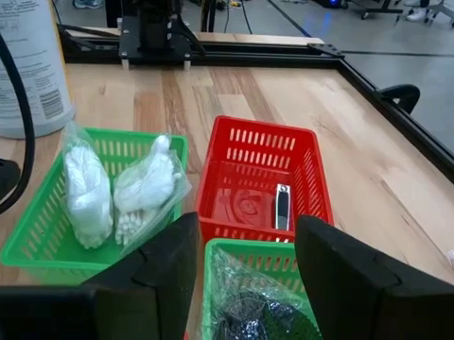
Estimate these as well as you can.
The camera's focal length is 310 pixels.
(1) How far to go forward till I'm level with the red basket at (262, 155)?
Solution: about 9.9 inches
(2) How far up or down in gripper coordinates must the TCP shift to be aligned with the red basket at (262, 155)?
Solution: down by 2.2 inches
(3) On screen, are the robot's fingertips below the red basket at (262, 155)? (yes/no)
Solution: yes
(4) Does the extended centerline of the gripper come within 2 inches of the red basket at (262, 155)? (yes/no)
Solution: no
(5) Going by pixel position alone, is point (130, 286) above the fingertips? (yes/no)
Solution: no
